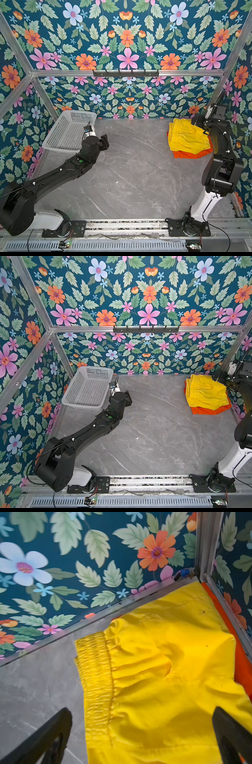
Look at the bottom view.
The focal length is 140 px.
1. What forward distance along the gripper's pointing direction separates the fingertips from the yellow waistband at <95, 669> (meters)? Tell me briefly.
Approx. 0.133 metres.
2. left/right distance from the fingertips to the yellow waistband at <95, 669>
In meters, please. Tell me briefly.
0.076 metres left or so.
